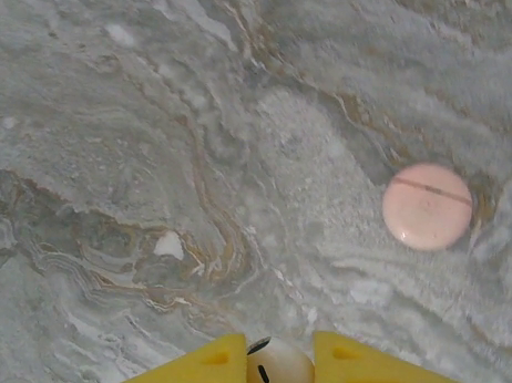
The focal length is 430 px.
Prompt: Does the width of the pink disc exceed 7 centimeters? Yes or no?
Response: No

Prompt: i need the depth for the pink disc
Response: 24.2 centimeters

